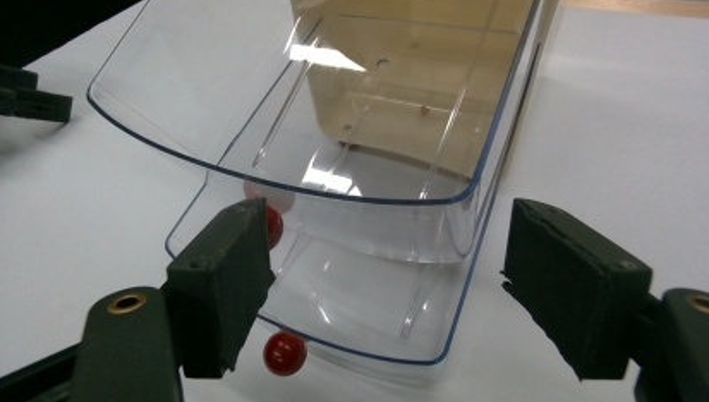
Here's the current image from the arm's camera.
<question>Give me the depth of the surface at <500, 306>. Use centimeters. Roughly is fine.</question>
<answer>~19 cm</answer>
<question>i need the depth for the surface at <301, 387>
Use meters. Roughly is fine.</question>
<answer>~0.17 m</answer>
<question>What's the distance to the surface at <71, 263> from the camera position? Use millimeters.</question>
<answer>~238 mm</answer>
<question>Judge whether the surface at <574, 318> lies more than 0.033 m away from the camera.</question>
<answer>yes</answer>
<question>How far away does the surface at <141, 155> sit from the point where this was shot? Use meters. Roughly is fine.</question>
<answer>~0.30 m</answer>
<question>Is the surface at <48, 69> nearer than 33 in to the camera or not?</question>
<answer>yes</answer>
